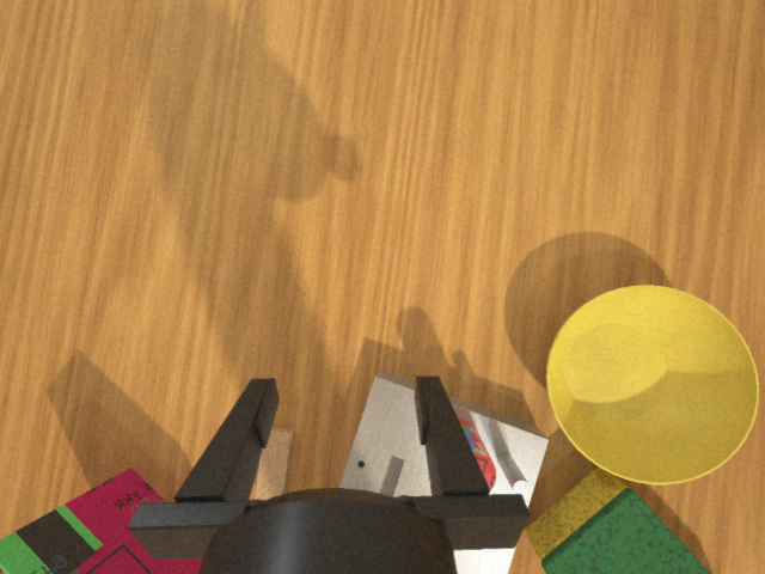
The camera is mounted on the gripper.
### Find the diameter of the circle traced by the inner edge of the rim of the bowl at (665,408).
approx. 11.4 cm

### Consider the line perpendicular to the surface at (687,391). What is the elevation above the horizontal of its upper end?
approx. 43°

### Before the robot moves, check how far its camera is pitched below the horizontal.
approx. 83°

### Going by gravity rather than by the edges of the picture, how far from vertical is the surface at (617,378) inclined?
approx. 90°

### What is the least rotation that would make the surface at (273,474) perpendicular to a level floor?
approx. 90°

